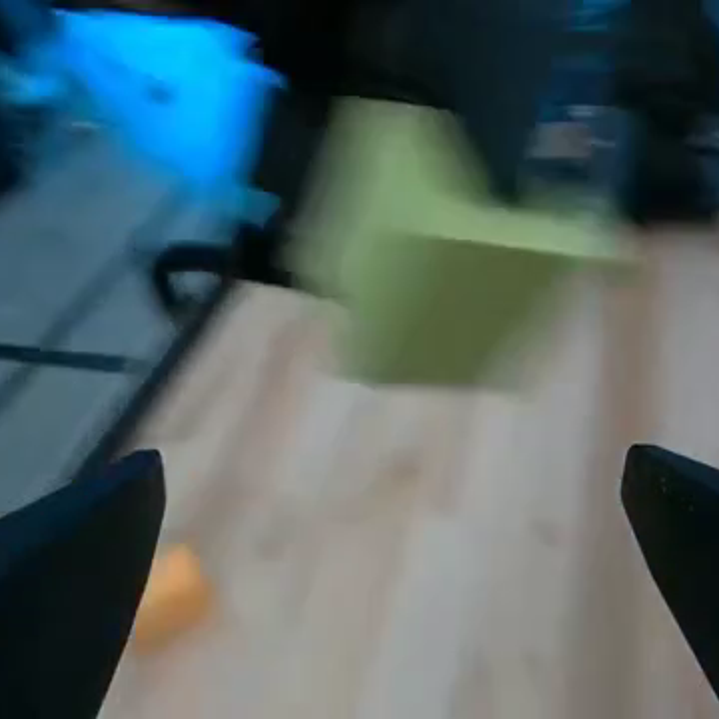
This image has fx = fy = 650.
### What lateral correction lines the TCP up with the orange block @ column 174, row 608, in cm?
left: 10.1 centimeters

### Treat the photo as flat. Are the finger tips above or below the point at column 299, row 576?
above

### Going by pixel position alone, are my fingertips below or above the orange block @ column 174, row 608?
above

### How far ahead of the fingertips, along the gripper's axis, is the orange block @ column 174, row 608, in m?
0.199 meters

